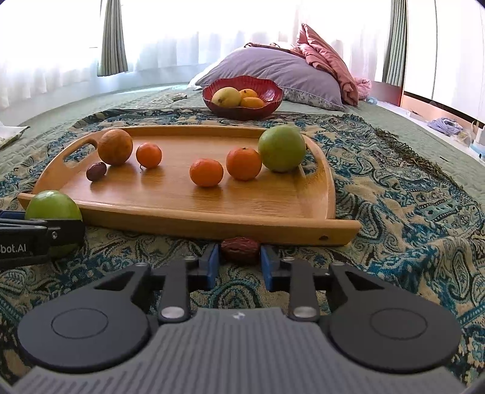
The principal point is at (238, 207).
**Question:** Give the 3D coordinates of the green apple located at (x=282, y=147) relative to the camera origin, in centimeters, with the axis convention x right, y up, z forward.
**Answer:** (4.9, 5.3, 25.4)

